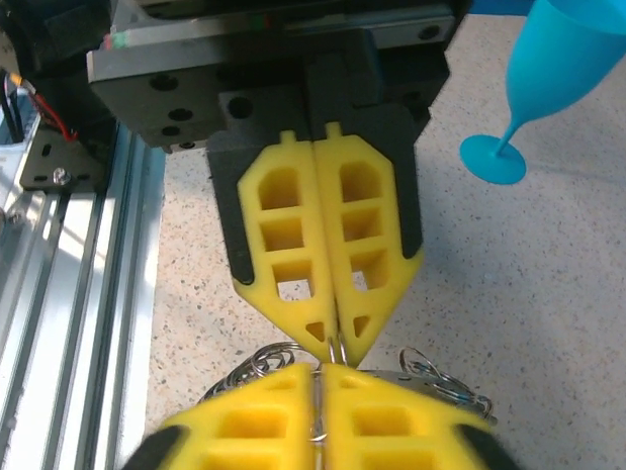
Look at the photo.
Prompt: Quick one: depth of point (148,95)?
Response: 10.0 cm

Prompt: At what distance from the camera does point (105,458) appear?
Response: 24.2 cm

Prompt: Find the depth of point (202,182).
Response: 37.1 cm

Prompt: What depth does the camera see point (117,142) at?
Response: 38.9 cm

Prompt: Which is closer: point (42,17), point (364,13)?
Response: Point (364,13)

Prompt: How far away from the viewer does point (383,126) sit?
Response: 10.0 cm

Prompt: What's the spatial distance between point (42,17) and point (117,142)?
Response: 12.6 cm

